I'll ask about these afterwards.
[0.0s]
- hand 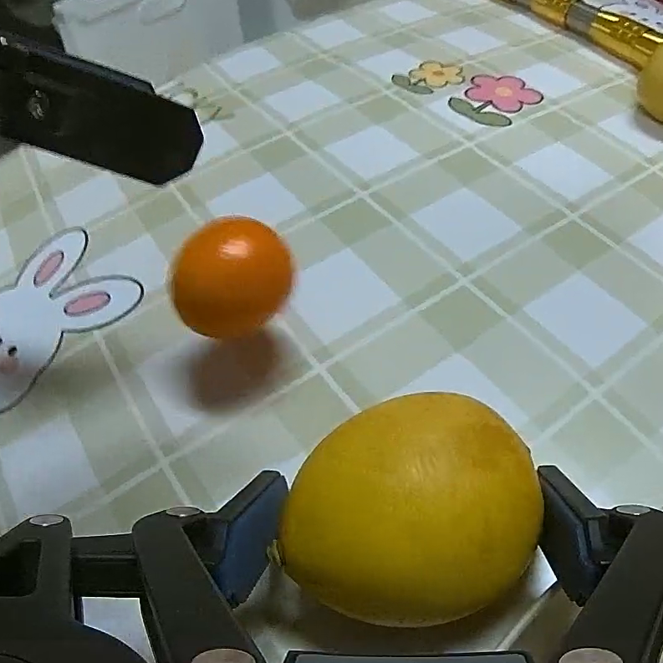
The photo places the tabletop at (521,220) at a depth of 27.8 centimeters.
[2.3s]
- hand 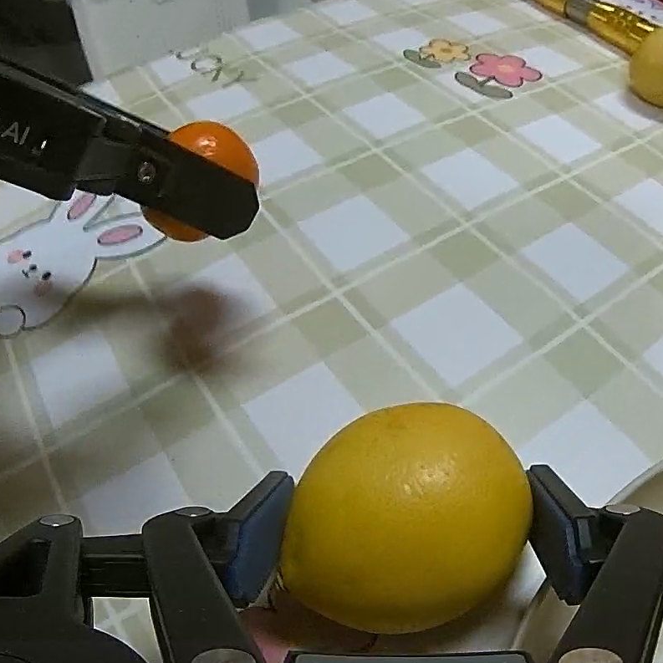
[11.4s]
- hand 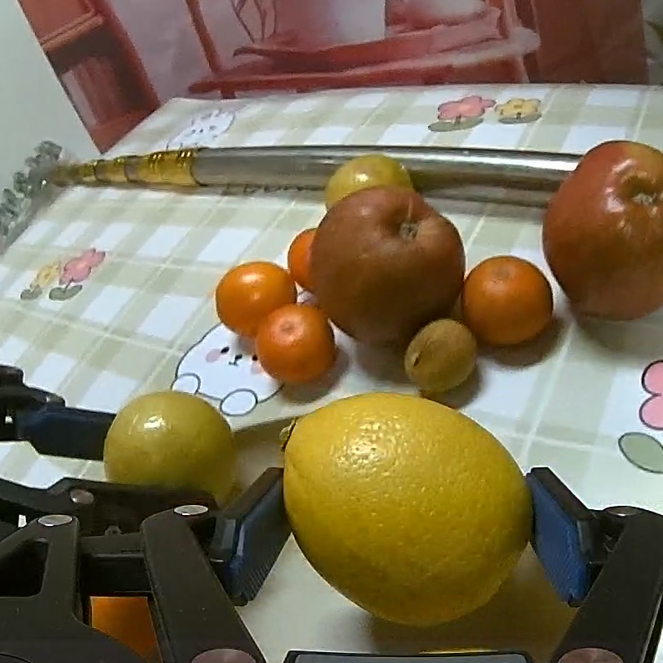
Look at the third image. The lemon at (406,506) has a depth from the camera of 12.1 centimeters.
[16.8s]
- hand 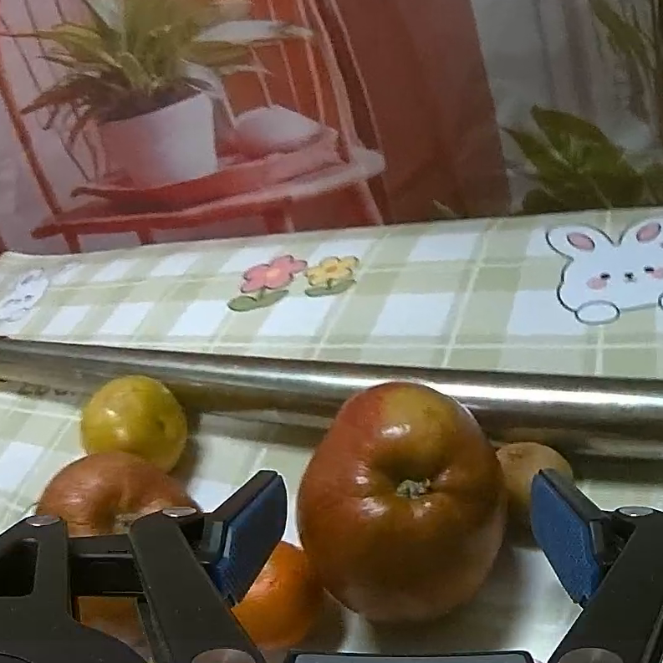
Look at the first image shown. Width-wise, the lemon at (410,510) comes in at 5.7 centimeters.
